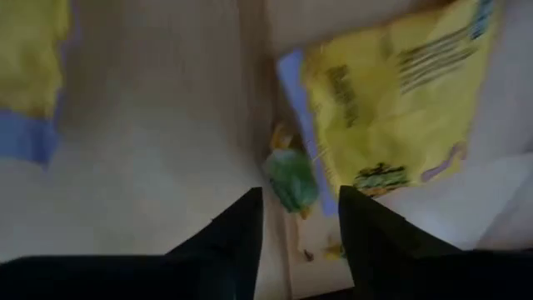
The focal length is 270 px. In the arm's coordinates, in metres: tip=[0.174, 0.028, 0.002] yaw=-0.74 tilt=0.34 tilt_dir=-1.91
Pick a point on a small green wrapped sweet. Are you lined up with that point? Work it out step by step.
Small green wrapped sweet: pixel (292, 180)
Where the gripper would land: (293, 191)
Gap right in the image ≈ 0.000 m
Gap up in the image ≈ 0.005 m
Image right, in the arm's axes = (cos(yaw), sin(yaw)) = (cos(-0.74), sin(-0.74)) = (0.738, -0.674)
Image up, in the arm's axes = (-sin(yaw), cos(yaw)) = (0.674, 0.738)
Move = gap right × image right + gap up × image up = 0.000 × (0.738, -0.674) + 0.005 × (0.674, 0.738) = (0.003, 0.004) m
New position = tip + move = (0.174, 0.028) + (0.003, 0.004) = (0.177, 0.032) m
Length of the move = √(0.003² + 0.004²) = 0.005 m
Lined up (within 0.02 m)? 0.005 < 0.02, so yes
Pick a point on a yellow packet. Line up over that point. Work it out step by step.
Yellow packet: pixel (391, 99)
Where the gripper would land: (293, 191)
Gap right in the image ≈ 0.033 m
Gap up in the image ≈ 0.038 m
Image right, in the arm's axes = (cos(yaw), sin(yaw)) = (cos(-0.74), sin(-0.74)) = (0.738, -0.674)
Image up, in the arm's axes = (-sin(yaw), cos(yaw)) = (0.674, 0.738)
Move = gap right × image right + gap up × image up = 0.033 × (0.738, -0.674) + 0.038 × (0.674, 0.738) = (0.050, 0.006) m
New position = tip + move = (0.174, 0.028) + (0.050, 0.006) = (0.224, 0.034) m
Length of the move = √(0.050² + 0.006²) = 0.050 m
Lined up before the move (within 0.02 m)? 0.050 ≥ 0.02, so no
